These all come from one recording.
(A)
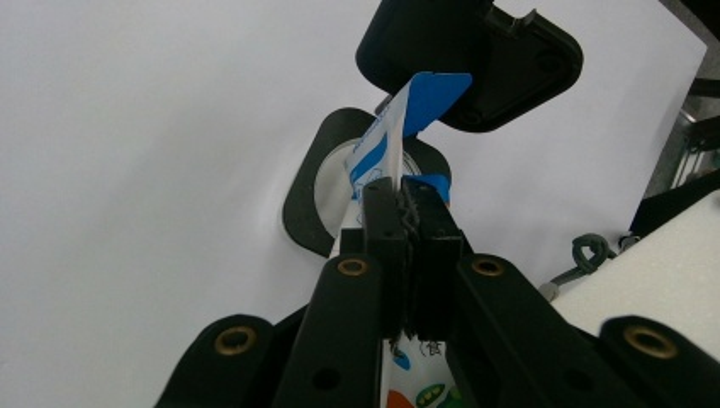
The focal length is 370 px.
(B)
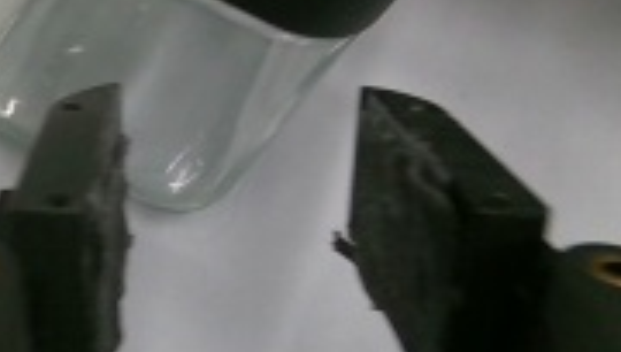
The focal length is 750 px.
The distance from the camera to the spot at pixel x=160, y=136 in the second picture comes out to 14.1 centimeters.
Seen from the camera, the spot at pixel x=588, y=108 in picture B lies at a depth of 25.2 centimeters.
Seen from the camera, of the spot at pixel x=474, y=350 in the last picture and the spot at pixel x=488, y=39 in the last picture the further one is the spot at pixel x=488, y=39 in the last picture.
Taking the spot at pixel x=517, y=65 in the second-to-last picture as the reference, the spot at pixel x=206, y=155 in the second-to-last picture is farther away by 10.7 centimeters.
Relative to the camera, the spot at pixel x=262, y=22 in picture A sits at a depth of 25.7 centimeters.
